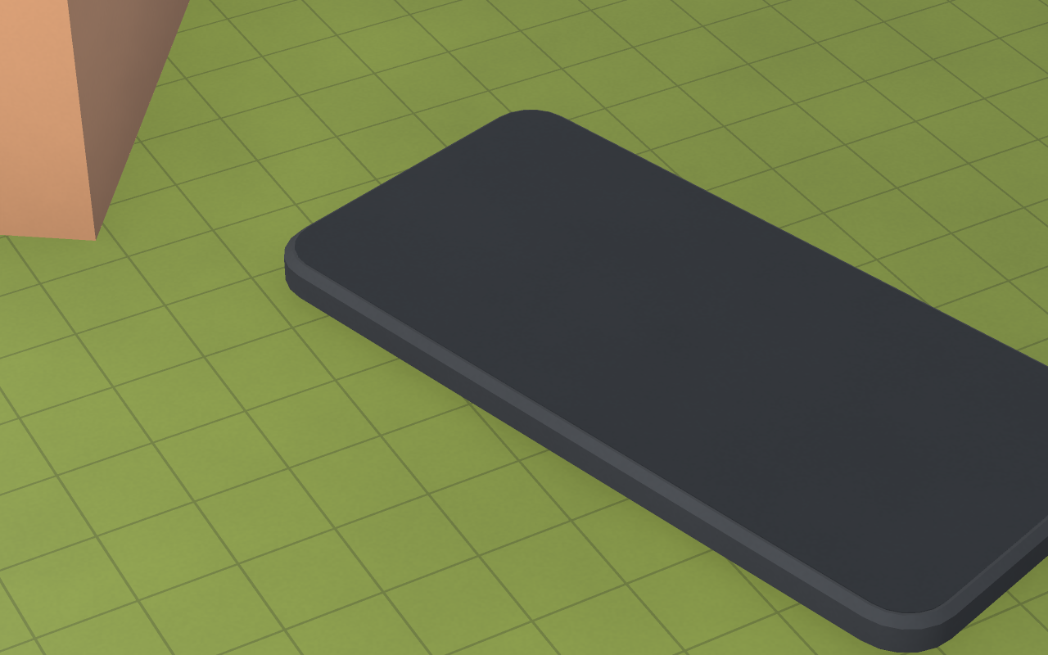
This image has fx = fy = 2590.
**Given 24cm, is the phone at (705, 370) nearer the camera than that?
[a] No
[b] Yes**
a

**How far is the point at (69, 119) from me, looking through this camera?
[a] 95.8cm
[b] 193.1cm
[c] 23.5cm
[d] 47.5cm**
d

**Taking 26cm as the threshold, is the point at (801, 440) beyond it from the camera?
[a] Yes
[b] No**
a

